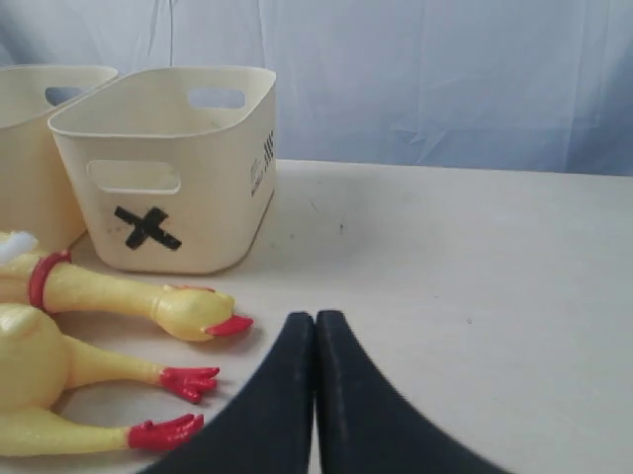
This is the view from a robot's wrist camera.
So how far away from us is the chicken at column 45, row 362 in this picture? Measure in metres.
Approximately 0.317 m
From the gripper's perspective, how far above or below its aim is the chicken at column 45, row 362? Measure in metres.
Down 0.127 m
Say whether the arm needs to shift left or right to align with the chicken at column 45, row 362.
Left
